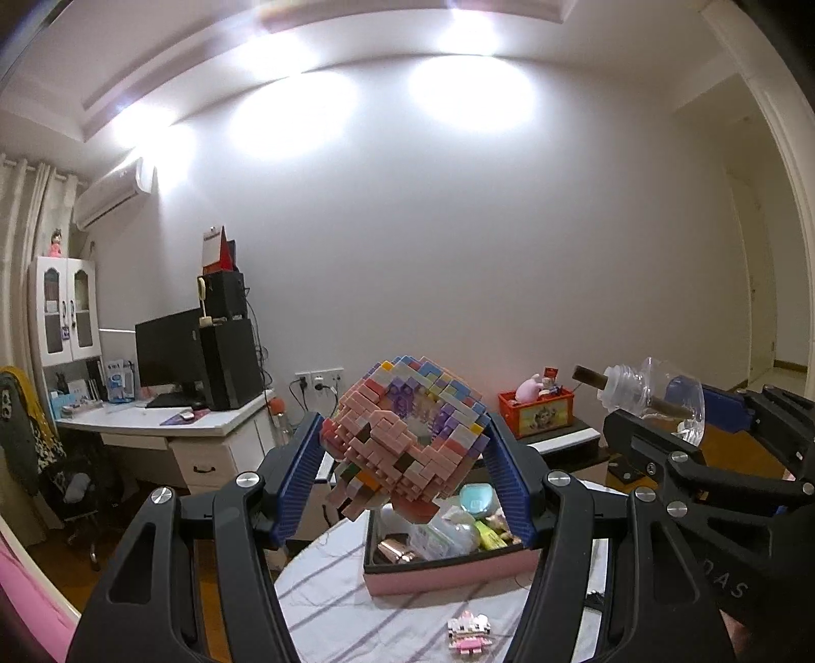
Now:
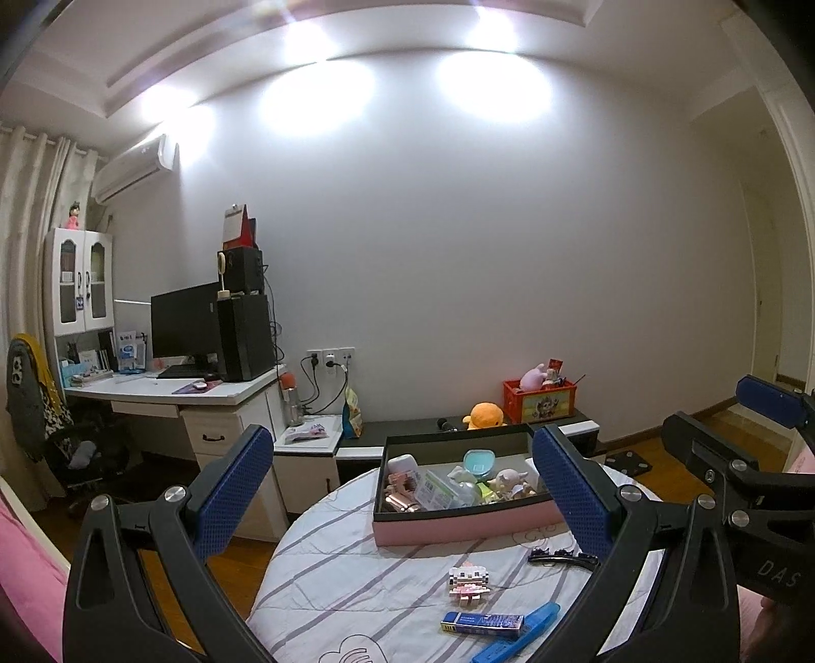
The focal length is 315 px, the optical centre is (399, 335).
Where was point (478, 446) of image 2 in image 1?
[474, 479]
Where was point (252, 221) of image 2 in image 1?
[231, 243]
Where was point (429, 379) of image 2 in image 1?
hidden
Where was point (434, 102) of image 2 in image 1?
[412, 111]
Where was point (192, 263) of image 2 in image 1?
[174, 288]
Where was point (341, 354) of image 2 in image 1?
[329, 376]
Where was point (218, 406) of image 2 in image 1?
[206, 438]
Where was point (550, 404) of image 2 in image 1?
[548, 414]
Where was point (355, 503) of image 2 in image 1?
[347, 547]
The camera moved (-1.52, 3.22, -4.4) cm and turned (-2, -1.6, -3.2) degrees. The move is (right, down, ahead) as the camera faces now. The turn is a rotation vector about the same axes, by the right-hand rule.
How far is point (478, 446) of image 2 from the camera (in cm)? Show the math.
Same point in image 1: (474, 479)
Lens distortion: too large to triangulate
Depth by eye ~ 54.9 cm
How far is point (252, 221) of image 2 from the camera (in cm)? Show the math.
Same point in image 1: (231, 243)
Lens distortion: too large to triangulate
Depth by eye ~ 131.5 cm
